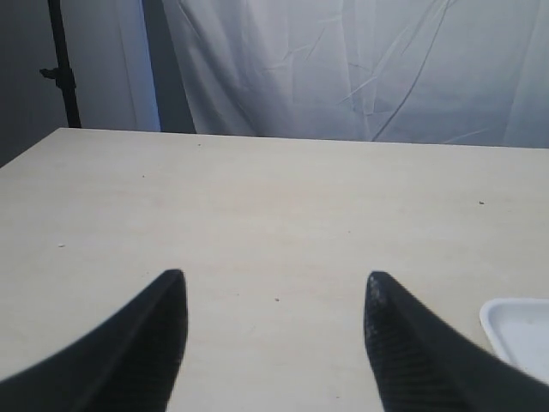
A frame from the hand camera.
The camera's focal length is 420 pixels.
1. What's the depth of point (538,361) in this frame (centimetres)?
31.6
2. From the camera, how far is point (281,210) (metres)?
0.494
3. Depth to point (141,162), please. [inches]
23.6
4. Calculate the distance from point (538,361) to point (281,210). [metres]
0.278
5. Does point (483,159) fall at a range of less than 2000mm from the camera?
yep
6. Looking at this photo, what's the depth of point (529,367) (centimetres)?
31.3
